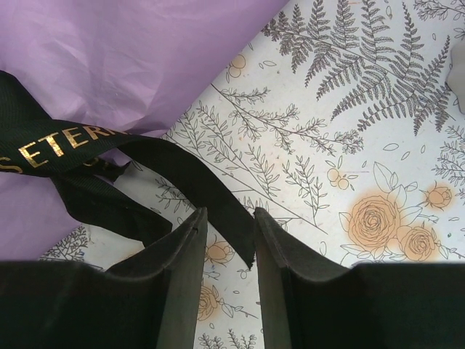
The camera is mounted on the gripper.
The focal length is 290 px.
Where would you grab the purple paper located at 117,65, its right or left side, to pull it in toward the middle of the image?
right
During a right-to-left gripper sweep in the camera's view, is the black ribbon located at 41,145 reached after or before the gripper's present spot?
after
